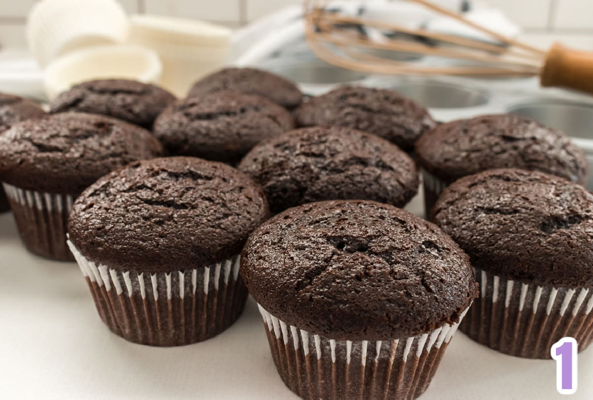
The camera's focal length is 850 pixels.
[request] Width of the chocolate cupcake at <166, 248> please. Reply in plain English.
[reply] 0.067 m, roughly.
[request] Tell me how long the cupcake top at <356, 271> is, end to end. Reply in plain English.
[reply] Best guess, 0.073 m.
